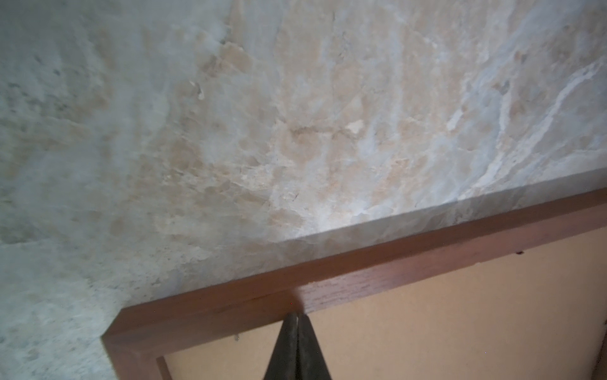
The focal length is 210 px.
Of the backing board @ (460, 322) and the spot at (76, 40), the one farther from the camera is the backing board @ (460, 322).
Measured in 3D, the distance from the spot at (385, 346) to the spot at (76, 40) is 19 centimetres.
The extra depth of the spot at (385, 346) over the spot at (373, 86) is 3 centimetres.
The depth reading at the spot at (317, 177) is 10 centimetres.
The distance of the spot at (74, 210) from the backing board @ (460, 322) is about 21 centimetres.
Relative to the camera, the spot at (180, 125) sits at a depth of 8 centimetres.
